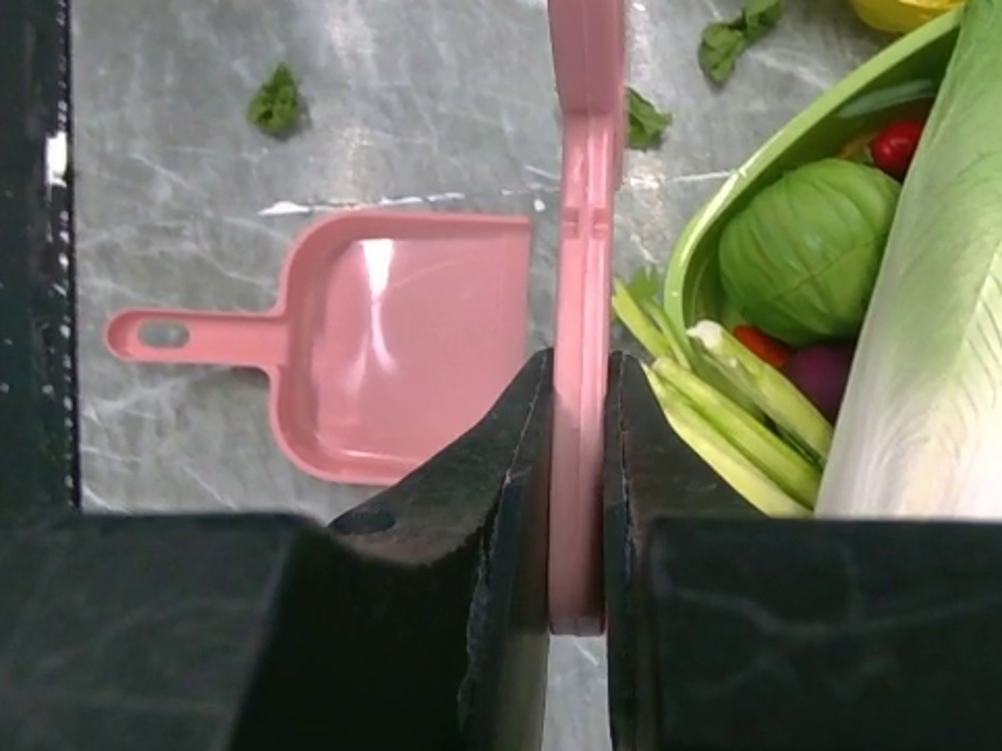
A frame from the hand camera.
> What does the handle located at (198, 339) measure across? Tell me briefly.
2.6 centimeters, roughly.
> how far the handle located at (198, 339) from the pink dustpan located at (393, 339)
Tell me briefly.
Somewhere around 9.6 centimeters.
